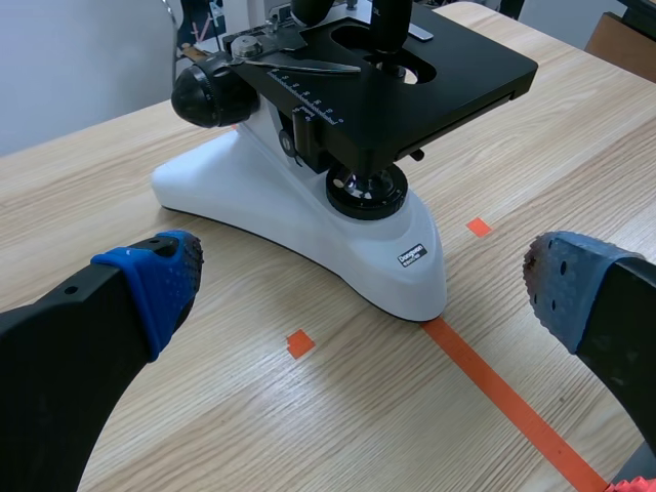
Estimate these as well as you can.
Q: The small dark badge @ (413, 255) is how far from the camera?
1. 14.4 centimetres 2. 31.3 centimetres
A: 2. 31.3 centimetres
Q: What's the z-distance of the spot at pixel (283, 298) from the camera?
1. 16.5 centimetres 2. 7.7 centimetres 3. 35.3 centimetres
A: 3. 35.3 centimetres
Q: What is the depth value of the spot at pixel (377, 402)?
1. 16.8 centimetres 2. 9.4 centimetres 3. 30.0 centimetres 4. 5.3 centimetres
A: 3. 30.0 centimetres
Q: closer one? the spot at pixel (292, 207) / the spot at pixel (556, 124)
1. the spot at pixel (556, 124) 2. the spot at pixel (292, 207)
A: 2. the spot at pixel (292, 207)
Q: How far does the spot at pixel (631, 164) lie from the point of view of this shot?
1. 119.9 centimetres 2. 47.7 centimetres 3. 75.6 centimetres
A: 2. 47.7 centimetres
